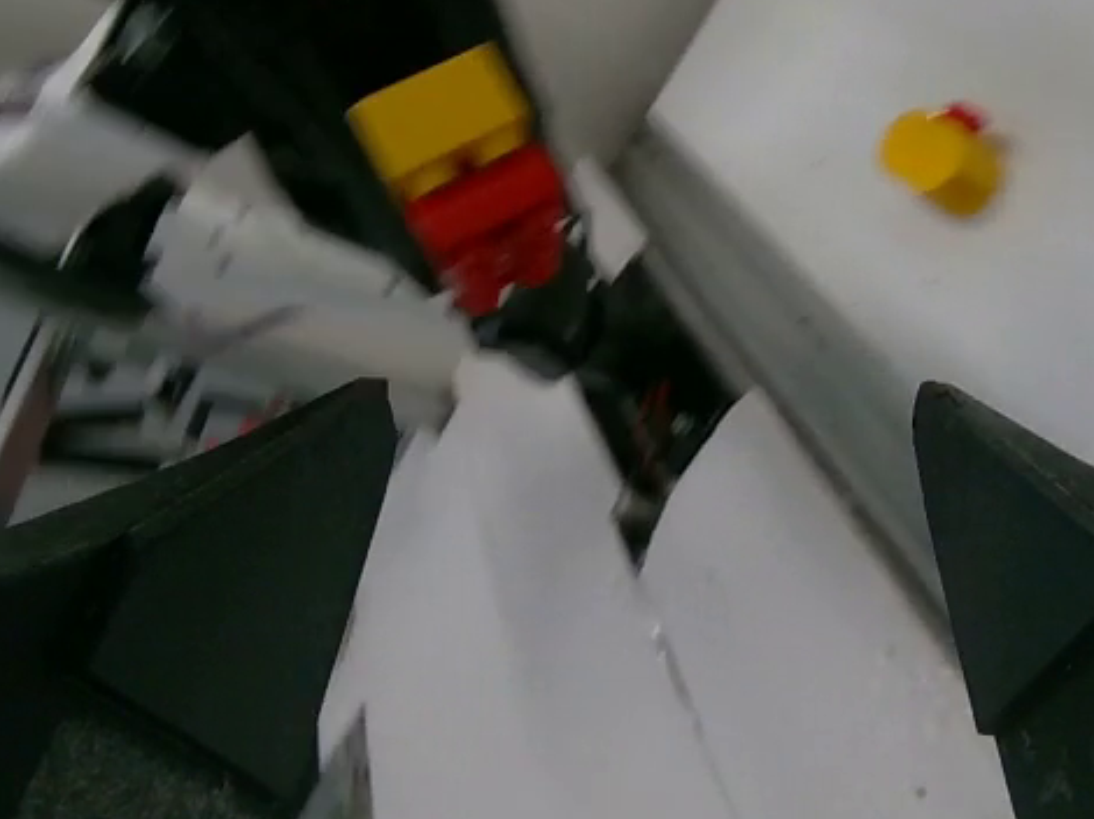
Q1. the yellow brick at (x=462, y=112), width
Give it in inches. Digits only.
A1. 0.9

Q2. The length of the yellow brick at (x=462, y=112) is what? Give it in inches. Digits only.
A2. 1.5

